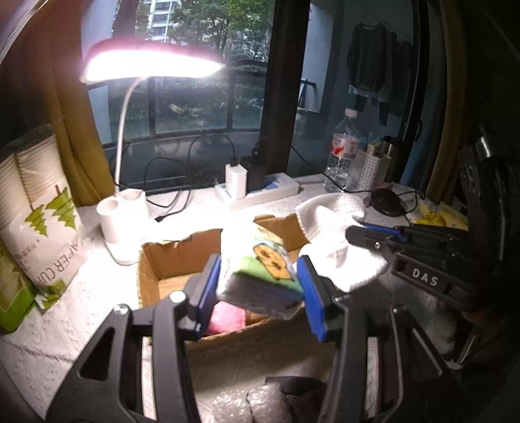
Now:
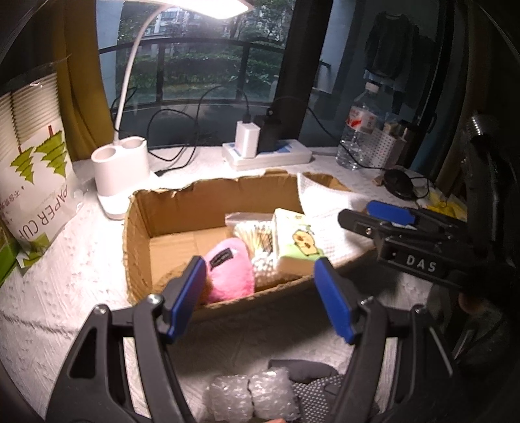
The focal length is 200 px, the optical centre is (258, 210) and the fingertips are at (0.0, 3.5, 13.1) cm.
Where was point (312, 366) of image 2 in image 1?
[302, 381]
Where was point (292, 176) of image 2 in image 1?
[279, 219]
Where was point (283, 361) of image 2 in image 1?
[277, 378]
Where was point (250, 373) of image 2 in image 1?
[248, 388]
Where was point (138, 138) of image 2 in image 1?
[137, 190]
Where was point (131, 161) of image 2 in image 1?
[133, 210]
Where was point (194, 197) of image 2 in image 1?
[193, 246]
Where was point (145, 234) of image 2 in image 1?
[154, 278]
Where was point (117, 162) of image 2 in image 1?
[120, 213]
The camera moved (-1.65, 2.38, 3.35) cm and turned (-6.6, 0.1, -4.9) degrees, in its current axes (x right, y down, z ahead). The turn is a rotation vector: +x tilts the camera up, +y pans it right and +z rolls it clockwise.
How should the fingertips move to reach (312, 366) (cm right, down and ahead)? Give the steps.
Same point in image 1: (302, 381)
Lens distortion: too large to triangulate
Depth by eye ≈ 12.3 cm
Right of the camera ≈ 4.5 cm
Down from the camera ≈ 13.0 cm
From the fingertips = (right, down, depth) − fingertips = (4.5, 13.0, 12.3) − (0.0, 3.5, 13.1) = (4.5, 9.5, -0.8) cm
Between the fingers? no
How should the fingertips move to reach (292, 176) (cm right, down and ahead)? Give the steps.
Same point in image 1: (279, 219)
Lens distortion: small
With the camera's turn undone = (279, 219) rotated by (6.6, -0.1, 4.9) degrees = (279, 198)
Parallax in y = 198 − 176 = 22 px
Pixels from centre = 198 − 210 = -12 px
Depth = (focal length × move down − pixels from centre × move ahead) ÷ parallax = (200 × 2.38 − (-12) × 3.35) ÷ 22 = (476 − (-40.2)) ÷ 22 = 516.2 ÷ 22 = 23.5 cm
Right of the camera = (x − centre x) × depth ÷ focal length = (292 − 258) × 23.5 ÷ 200 = 4.0 cm
Down from the camera = (y − centre y) × depth ÷ focal length = (176 − 210) × 23.5 ÷ 200 = -4.0 cm
From the fingertips = (right, down, depth) − fingertips = (4.0, -4.0, 23.5) − (0.0, 3.5, 13.1) = (4.0, -7.5, 10.4) cm
Between the fingers? no
